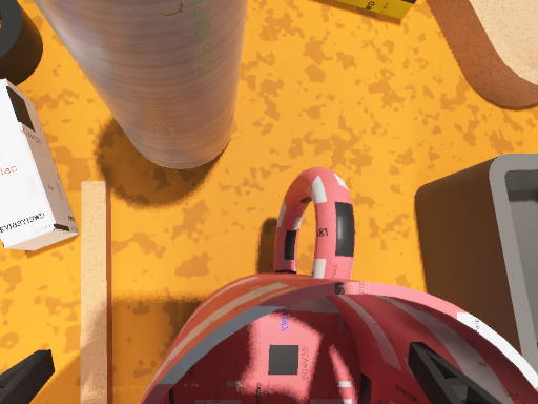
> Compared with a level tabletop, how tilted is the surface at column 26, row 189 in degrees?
0°.
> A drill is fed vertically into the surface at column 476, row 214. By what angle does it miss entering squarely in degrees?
90°.
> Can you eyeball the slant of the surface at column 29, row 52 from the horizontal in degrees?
90°.
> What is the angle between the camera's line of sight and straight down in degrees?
14°.
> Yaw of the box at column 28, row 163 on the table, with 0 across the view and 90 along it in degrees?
67°.
